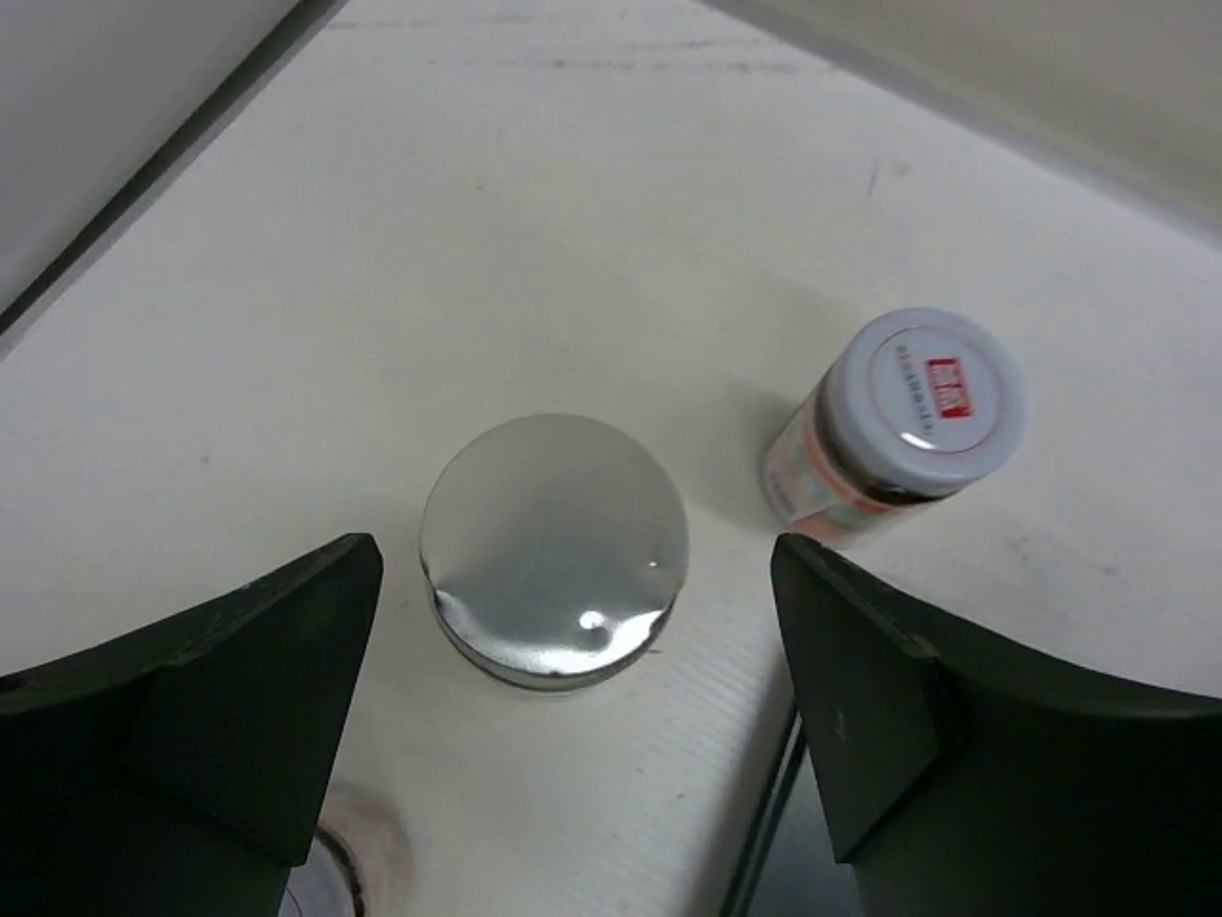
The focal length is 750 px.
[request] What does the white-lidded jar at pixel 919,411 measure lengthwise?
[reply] 10.4 centimetres
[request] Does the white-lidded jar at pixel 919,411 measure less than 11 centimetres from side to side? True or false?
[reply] True
